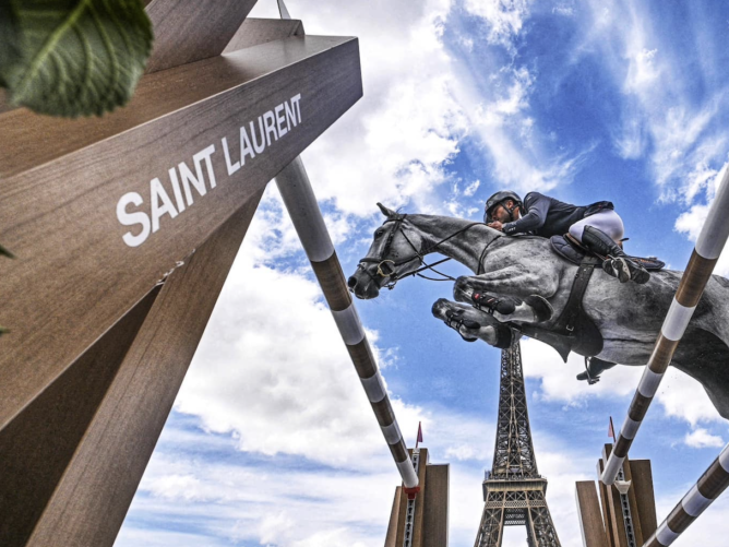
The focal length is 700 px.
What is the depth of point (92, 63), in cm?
72.0
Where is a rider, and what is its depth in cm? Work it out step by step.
Position in the image: (569, 223)
Edges: (488, 199), (649, 275)
Size in pixels = sqrt((649 - 488)^2 + (275 - 199)^2) = 178 px
True size ≈ 94.9 cm
Distance = focal length * true size / size in pixels = 700 * 94.9 / 178 = 373.2 cm
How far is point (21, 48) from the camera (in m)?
0.711
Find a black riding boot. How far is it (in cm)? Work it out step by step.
Position in the image: (613, 257)
Edges: (583, 229), (643, 283)
Size in pixels = sqrt((643 - 583)^2 + (283 - 229)^2) = 81 px
True size ≈ 36.9 cm
Distance = focal length * true size / size in pixels = 700 * 36.9 / 81 = 318.9 cm
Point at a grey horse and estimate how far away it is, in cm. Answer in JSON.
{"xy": [635, 318], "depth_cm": 337.0}
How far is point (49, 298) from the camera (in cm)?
98.0
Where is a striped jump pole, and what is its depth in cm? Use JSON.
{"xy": [692, 280], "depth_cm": 276.7}
